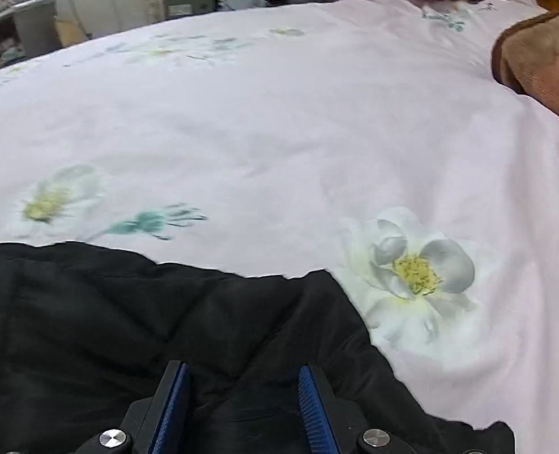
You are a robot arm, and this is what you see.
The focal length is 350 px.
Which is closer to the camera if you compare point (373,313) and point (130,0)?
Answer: point (373,313)
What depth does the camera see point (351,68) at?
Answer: 39.4 cm
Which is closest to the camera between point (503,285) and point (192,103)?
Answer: point (503,285)
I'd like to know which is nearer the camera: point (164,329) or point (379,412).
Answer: point (379,412)
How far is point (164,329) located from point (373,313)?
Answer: 9.5 cm
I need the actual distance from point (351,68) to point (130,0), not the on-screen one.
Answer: 154.0 cm
